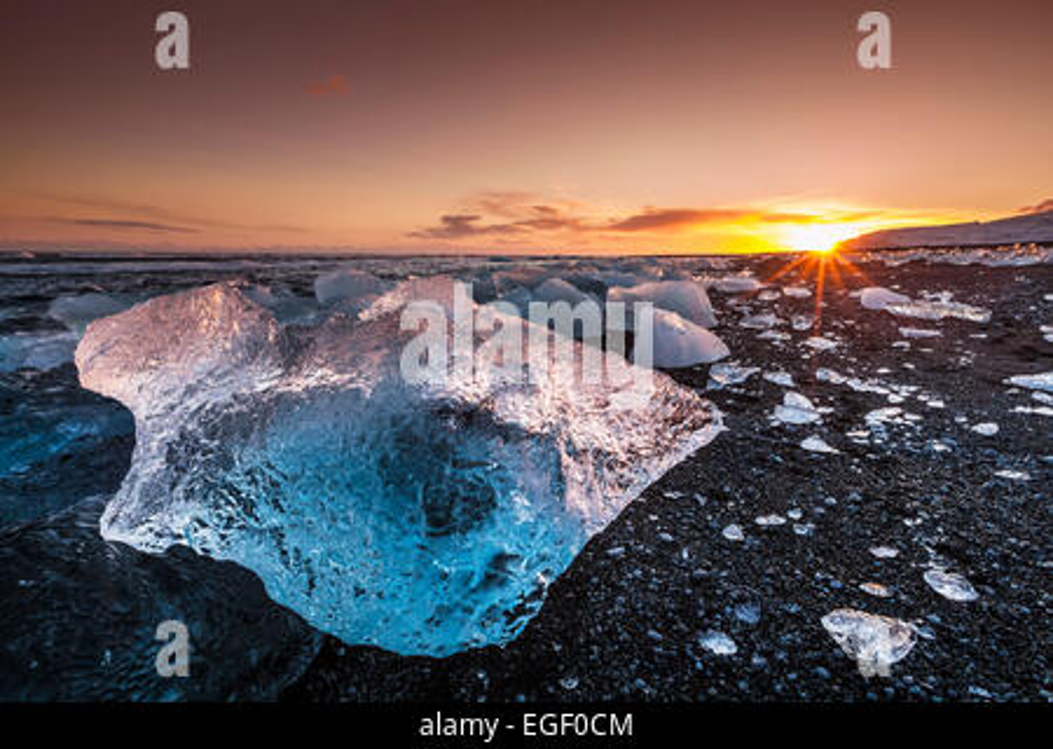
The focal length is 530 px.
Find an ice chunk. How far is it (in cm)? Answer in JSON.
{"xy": [373, 462], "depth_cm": 66.1}
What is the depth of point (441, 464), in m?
0.67
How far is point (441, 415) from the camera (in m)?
0.70
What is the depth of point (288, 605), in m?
0.62
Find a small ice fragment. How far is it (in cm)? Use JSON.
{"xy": [871, 640], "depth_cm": 58.3}
